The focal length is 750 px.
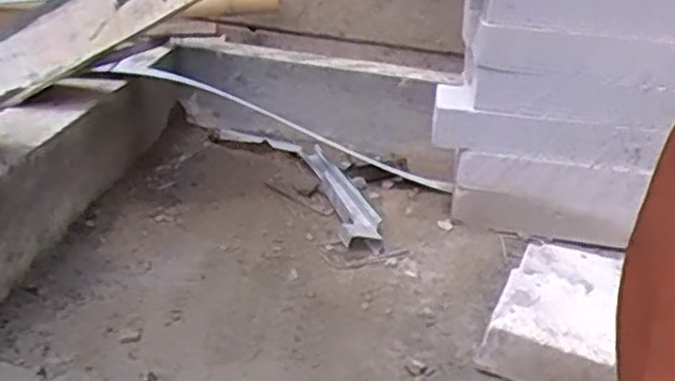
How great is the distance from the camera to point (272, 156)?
187.7 cm

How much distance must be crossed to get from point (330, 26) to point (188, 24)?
1.539ft

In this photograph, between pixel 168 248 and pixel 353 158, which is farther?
pixel 353 158

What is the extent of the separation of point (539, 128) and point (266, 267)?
690 millimetres

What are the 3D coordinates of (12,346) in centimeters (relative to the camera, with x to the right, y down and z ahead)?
(-49.0, 23.6, 113.4)

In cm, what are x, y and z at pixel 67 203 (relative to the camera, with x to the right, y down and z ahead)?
(-52.9, 2.5, 147.5)

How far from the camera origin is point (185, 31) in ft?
6.693

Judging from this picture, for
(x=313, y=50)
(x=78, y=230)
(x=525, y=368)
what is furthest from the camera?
(x=313, y=50)

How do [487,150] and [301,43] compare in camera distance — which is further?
[301,43]

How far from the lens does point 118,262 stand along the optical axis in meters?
1.434

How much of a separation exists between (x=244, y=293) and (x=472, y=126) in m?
0.670

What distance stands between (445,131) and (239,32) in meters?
0.836

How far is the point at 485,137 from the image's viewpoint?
171.3 cm

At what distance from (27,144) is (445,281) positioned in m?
0.826

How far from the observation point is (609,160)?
1.677 meters

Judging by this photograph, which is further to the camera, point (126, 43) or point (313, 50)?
point (313, 50)

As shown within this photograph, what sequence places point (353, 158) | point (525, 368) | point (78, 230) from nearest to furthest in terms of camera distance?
point (525, 368) → point (78, 230) → point (353, 158)

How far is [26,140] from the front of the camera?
1.325 metres

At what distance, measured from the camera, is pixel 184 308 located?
131.4 centimetres

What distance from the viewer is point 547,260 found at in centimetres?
144.5

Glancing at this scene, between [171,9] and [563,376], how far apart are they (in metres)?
0.987

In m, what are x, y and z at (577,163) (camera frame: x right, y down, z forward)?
(0.540, -0.060, 1.692)

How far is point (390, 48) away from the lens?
2317 mm
